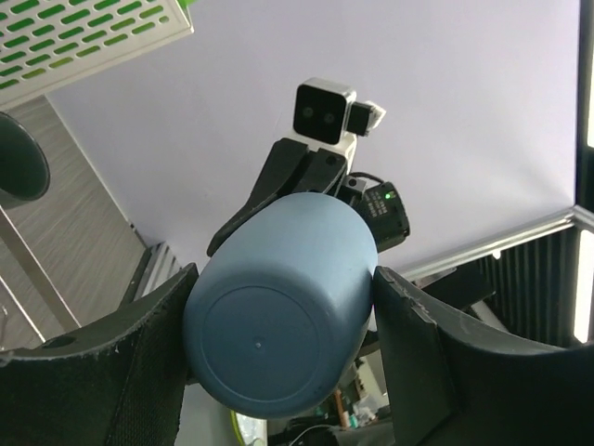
Input: Report the depth value at pixel (335,328). (in inches) Roughly is fine.
Output: 4
Input: What's the camera's distance to pixel (72,129), in inches? Roughly is fine.
Output: 25
Input: distance from camera to pixel (112,338), in inches? Roughly is fine.
Output: 3
Input: Which object has the greater depth, pixel (78,360) or pixel (432,227)?
Output: pixel (432,227)
